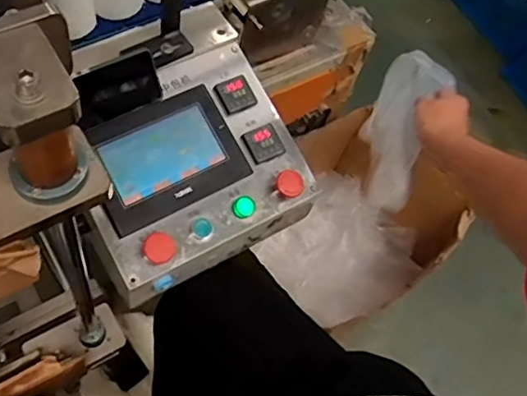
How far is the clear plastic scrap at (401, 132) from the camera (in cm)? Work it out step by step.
Endpoints: (431, 58), (370, 200)
Actual size ≈ 25.1 cm
Apparent size = √((431 − 370)² + (200 − 58)²) = 155 px
Focal length ≈ 570 px
Distance from the camera = focal length × actual size / apparent size = 570 × 25.1 / 155 = 92.3 cm
